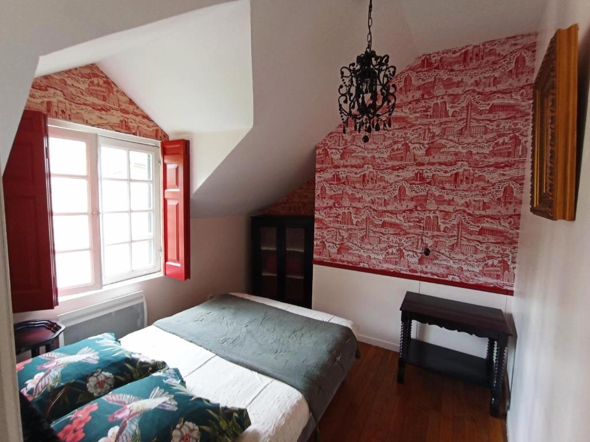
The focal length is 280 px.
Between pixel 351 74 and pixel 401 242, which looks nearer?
pixel 351 74

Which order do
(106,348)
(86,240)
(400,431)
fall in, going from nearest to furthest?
1. (106,348)
2. (400,431)
3. (86,240)

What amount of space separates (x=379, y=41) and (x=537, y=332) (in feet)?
7.30

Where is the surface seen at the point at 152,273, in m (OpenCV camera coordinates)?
(-1.47, 0.54, 2.88)

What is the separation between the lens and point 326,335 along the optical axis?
2195 millimetres

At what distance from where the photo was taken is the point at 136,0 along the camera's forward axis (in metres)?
1.20

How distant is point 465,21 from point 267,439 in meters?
3.08

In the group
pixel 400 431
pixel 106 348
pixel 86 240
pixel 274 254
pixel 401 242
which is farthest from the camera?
pixel 274 254

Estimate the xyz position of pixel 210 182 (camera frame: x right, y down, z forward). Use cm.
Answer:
(-80, -37, 265)

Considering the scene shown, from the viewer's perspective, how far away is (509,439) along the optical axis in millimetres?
1814

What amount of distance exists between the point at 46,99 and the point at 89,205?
795 mm

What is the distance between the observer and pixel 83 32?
3.94ft

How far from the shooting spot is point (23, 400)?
3.48ft

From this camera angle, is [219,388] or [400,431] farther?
[400,431]

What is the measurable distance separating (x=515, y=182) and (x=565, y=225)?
5.18 feet

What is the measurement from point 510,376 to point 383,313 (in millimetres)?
1101

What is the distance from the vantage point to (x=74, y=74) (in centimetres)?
203

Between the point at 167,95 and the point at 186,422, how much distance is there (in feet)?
7.29

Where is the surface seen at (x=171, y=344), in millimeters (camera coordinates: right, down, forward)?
(-891, 895, 2021)

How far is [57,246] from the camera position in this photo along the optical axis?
2.13m

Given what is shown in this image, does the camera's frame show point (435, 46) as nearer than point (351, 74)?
No

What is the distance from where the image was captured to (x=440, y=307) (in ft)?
7.95

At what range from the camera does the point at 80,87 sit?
207 centimetres
